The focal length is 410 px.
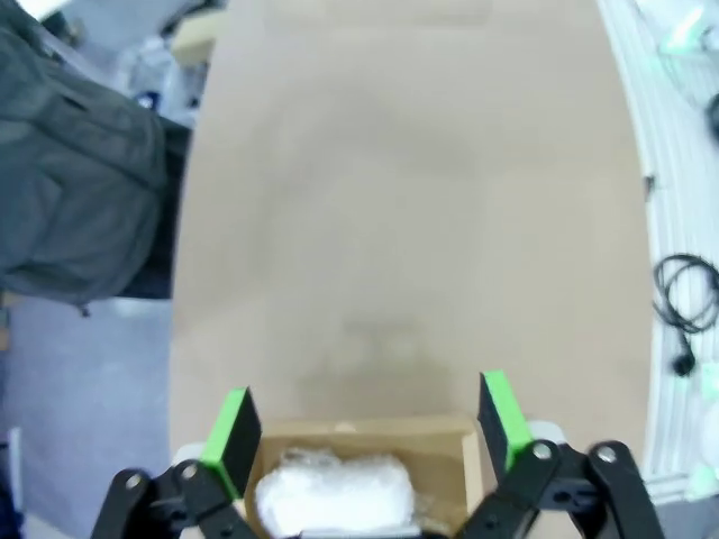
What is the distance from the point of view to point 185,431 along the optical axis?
0.466 metres

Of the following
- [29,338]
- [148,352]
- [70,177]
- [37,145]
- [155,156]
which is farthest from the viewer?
[29,338]

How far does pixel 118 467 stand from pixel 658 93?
7.159 feet

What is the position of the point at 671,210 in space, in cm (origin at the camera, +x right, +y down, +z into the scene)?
(50.8, -10.8, 53.3)

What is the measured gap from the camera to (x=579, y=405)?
40.4 centimetres

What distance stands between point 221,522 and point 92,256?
583 millimetres

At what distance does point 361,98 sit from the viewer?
19.10 inches

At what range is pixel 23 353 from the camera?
5.182ft

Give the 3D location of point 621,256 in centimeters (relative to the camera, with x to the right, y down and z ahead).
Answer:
(30.6, -2.3, 41.7)

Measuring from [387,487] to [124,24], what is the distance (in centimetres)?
263.8

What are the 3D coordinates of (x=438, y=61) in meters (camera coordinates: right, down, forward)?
(0.099, -0.280, 0.477)

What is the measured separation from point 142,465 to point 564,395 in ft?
5.470

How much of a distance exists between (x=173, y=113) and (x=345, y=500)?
1.600m

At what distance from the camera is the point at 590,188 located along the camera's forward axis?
432mm

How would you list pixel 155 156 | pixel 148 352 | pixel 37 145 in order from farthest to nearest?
pixel 148 352
pixel 155 156
pixel 37 145

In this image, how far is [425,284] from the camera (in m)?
0.447

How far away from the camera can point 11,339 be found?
63.06 inches

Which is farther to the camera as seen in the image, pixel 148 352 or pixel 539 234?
pixel 148 352

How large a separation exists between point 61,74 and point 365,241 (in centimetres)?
50.6

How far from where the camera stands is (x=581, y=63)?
1.474ft

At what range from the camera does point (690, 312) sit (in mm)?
507

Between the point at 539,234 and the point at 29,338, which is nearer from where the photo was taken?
the point at 539,234

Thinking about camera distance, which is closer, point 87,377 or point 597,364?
point 597,364
